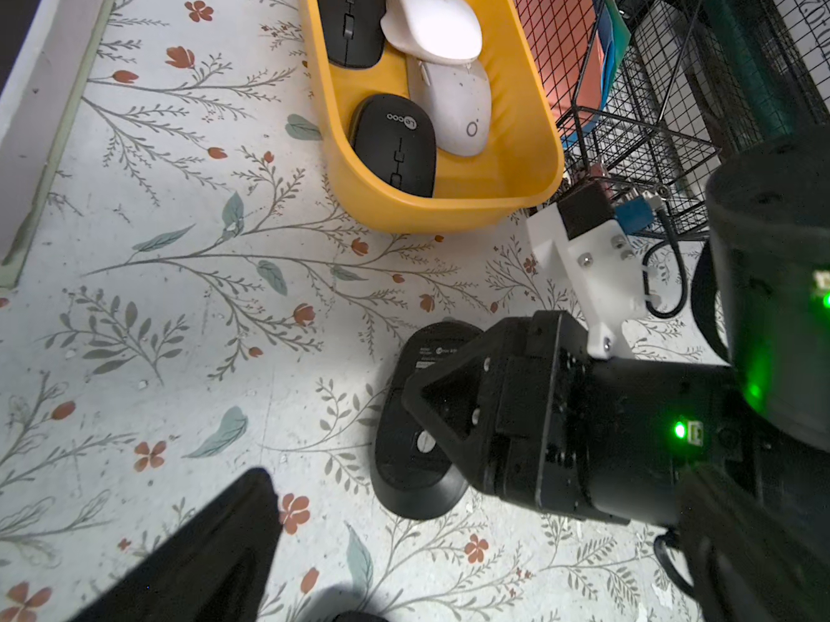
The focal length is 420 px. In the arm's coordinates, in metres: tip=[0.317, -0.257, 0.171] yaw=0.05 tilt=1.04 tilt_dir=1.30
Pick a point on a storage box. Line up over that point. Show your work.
Storage box: at (523, 89)
Where the gripper would land: (333, 487)
Error right in the image ≈ 0.090 m
Error up in the image ≈ 0.247 m
Image right, in the arm's axes = (cos(yaw), sin(yaw)) = (cos(0.05), sin(0.05)) = (0.999, 0.050)
Image up, in the arm's axes = (-sin(yaw), cos(yaw)) = (-0.050, 0.999)
Move = error right × image right + error up × image up = 0.090 × (0.999, 0.050) + 0.247 × (-0.050, 0.999) = (0.078, 0.251) m
Goal = tip + move = (0.317, -0.257) + (0.078, 0.251) = (0.395, -0.006) m
Distance to move = √(0.078² + 0.251²) = 0.263 m
Lined up before the move (within 0.02 m)? 0.263 ≥ 0.02, so no
